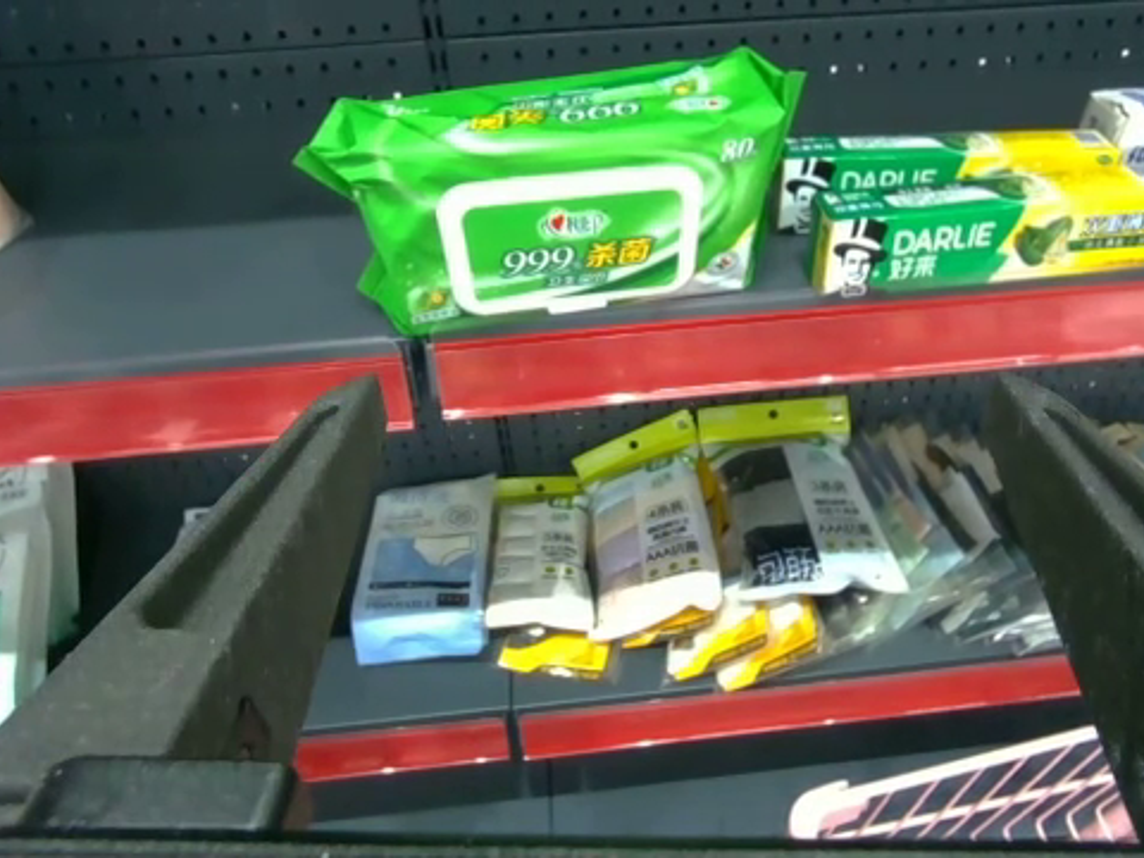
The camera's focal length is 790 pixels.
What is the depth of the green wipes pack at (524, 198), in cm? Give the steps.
True span: about 17.8 cm
Endpoints: (366, 219), (777, 165)
Span in the image = sqrt((777 - 366)^2 + (219 - 165)^2) = 415 px
Distance from the camera = focal length * true span / span in the image = 790 * 17.8 / 415 = 33.9 cm
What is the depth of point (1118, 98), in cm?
45.5
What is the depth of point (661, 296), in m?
0.382
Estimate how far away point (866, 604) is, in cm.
69.2
